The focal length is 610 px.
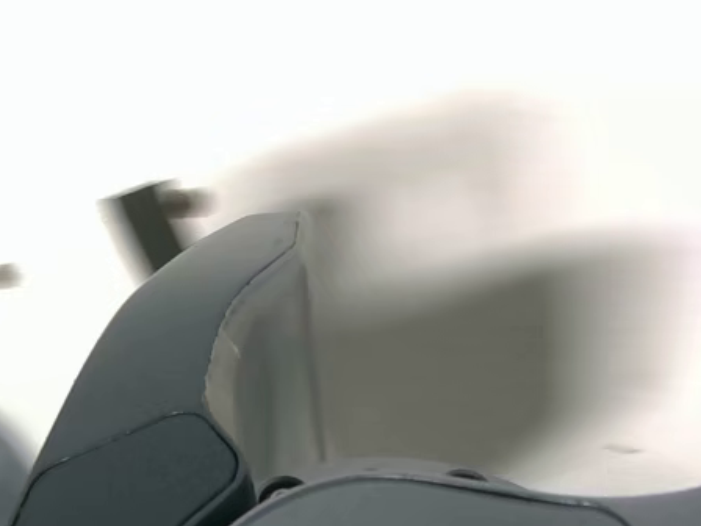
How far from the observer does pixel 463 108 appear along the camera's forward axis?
0.19m

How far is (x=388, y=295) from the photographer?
0.20 meters

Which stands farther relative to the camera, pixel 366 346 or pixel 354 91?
pixel 366 346

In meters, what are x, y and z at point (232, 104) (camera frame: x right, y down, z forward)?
(-0.035, -0.046, 0.176)

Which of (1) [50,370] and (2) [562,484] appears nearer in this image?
(1) [50,370]

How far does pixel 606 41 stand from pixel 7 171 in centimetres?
18.2

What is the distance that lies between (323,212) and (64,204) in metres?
0.08

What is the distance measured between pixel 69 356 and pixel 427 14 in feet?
0.50

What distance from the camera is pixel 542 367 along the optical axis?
0.22 meters

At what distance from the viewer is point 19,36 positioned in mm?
162

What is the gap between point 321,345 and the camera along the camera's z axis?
0.672 ft

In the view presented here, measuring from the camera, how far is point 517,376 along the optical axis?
0.723 feet

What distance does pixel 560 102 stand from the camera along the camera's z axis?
19.2 cm

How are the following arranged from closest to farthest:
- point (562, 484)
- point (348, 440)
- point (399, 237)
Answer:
point (399, 237), point (348, 440), point (562, 484)

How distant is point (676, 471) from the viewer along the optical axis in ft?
0.81

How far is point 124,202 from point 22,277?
0.133 ft

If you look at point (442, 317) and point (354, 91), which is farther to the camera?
point (442, 317)

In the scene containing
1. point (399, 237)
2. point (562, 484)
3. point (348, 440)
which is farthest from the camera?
point (562, 484)

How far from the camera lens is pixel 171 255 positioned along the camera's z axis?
0.19 metres

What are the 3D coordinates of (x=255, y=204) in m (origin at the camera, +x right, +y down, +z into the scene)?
(-0.029, -0.018, 0.186)

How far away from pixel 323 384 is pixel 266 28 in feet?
0.38

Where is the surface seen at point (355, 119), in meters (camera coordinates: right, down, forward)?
(0.001, -0.043, 0.184)

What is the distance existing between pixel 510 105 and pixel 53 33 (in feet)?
0.44
